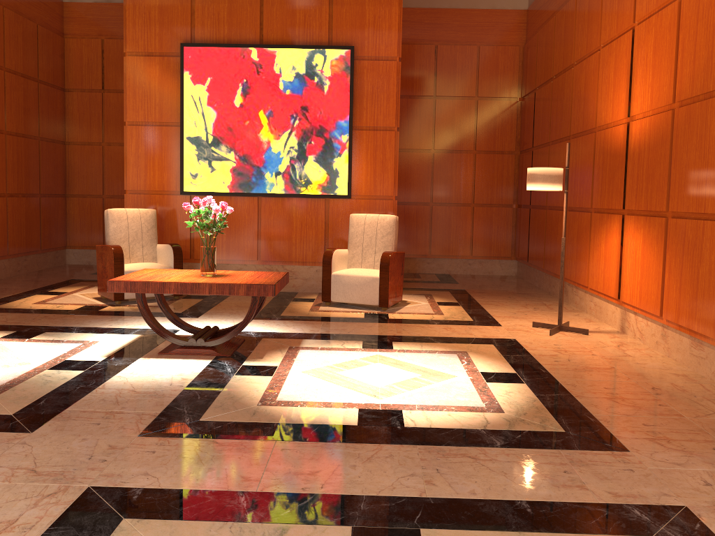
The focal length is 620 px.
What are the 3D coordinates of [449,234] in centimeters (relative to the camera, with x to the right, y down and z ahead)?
(140, -13, 944)

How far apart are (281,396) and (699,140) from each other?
3.23m

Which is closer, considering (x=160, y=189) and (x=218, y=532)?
(x=218, y=532)

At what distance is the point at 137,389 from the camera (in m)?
3.59

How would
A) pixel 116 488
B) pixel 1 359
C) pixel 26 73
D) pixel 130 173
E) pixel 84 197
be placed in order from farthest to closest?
pixel 84 197, pixel 26 73, pixel 130 173, pixel 1 359, pixel 116 488

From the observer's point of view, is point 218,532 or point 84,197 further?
point 84,197

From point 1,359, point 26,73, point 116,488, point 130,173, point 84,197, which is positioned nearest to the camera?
point 116,488

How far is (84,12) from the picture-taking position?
9.35 m

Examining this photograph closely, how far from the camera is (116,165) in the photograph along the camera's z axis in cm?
948

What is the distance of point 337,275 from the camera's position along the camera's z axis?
6418 mm

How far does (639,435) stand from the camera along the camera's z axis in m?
3.06

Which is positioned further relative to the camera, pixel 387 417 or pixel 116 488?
pixel 387 417

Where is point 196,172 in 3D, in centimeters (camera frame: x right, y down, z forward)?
(-187, -82, 721)

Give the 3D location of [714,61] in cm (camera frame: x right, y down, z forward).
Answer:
(232, -118, 403)

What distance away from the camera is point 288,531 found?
2112mm

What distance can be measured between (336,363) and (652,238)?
267cm

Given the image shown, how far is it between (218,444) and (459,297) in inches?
189

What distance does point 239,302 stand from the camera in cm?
658

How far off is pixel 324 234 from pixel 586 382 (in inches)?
155

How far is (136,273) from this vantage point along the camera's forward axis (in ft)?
15.2

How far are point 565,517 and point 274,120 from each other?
573cm

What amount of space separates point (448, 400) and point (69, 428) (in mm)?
1981

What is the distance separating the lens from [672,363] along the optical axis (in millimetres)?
4451
